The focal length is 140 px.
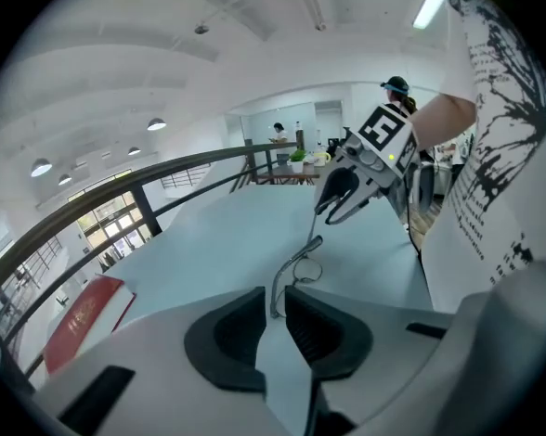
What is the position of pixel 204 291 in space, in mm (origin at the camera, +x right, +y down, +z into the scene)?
(-132, 142, 236)

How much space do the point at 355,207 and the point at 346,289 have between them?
0.137 meters

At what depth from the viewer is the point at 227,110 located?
3507 millimetres

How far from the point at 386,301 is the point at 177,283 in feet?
1.310

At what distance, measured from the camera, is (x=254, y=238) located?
14.67 inches

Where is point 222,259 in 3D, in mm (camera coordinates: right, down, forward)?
(-121, 98, 315)

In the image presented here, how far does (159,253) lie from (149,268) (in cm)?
6.7

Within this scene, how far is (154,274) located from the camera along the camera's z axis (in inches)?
11.12

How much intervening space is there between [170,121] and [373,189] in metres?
6.260

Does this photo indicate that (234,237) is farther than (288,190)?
No

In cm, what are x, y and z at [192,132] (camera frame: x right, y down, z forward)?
(-275.0, -294.2, 398.2)

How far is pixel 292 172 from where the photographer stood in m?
1.242

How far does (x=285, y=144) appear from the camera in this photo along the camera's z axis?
83.71 inches

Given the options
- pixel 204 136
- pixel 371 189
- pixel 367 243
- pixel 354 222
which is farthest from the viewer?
pixel 204 136

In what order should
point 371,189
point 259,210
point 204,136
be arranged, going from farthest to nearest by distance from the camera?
point 204,136 > point 259,210 > point 371,189

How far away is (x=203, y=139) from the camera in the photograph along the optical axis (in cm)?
411.7

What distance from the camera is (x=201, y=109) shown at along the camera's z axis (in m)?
3.522

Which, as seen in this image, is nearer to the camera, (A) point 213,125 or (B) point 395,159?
(B) point 395,159

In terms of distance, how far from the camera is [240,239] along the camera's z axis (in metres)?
0.379

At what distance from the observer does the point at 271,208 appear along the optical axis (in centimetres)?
54.1

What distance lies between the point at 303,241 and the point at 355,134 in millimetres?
250

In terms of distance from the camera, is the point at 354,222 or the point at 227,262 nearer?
the point at 227,262

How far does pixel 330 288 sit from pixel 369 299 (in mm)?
66
